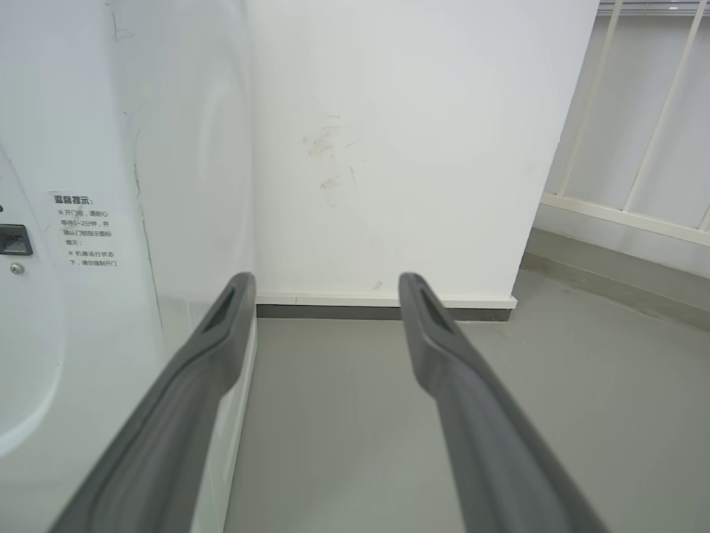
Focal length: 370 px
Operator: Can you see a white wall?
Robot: Yes
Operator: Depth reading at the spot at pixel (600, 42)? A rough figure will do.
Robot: 47 inches
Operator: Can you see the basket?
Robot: No
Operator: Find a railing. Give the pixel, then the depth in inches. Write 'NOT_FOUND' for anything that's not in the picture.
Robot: (663, 118), 47 inches
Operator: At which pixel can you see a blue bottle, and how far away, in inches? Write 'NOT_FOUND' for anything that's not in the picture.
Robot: NOT_FOUND
